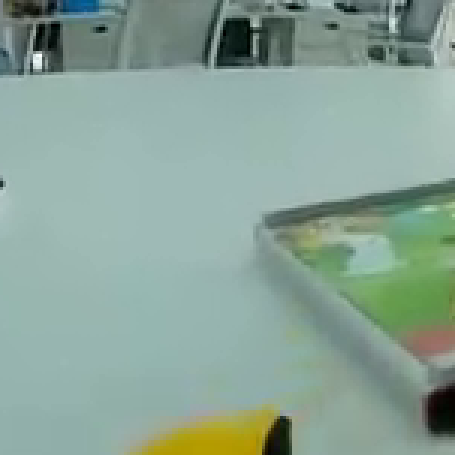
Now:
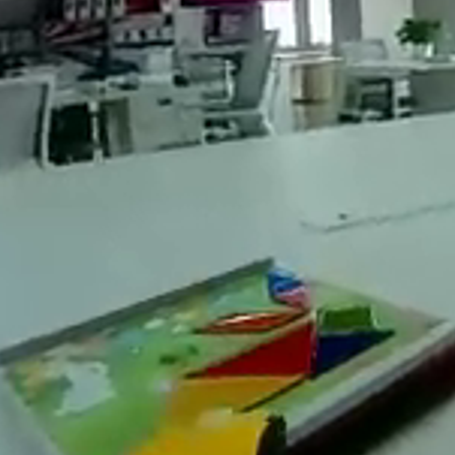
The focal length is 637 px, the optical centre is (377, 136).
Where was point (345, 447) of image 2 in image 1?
out of view
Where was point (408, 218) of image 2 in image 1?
out of view
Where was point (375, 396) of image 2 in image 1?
out of view
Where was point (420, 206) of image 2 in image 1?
out of view
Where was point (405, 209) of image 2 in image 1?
out of view
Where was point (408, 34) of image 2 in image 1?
out of view
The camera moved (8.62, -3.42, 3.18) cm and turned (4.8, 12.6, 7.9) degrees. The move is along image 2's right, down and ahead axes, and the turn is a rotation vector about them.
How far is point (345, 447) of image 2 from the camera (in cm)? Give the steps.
In image 1: out of view, so can't triangulate
Estimated depth ≈ 26.7 cm
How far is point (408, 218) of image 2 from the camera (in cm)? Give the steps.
In image 1: out of view, so can't triangulate
Estimated depth ≈ 63.2 cm
